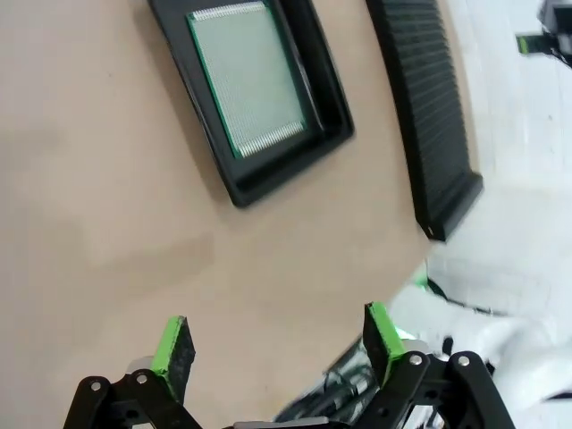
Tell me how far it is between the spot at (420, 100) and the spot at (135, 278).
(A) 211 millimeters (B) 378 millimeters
B
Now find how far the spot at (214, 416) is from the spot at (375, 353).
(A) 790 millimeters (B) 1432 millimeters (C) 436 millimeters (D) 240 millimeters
D
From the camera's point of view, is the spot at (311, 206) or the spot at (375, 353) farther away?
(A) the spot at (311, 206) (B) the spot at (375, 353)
A
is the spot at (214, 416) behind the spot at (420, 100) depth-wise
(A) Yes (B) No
B
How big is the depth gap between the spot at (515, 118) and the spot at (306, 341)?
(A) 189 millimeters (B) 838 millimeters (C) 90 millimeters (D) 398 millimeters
B
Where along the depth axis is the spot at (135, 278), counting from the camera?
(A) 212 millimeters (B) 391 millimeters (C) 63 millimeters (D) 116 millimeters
A
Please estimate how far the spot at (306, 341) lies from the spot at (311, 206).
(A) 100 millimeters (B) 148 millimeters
B
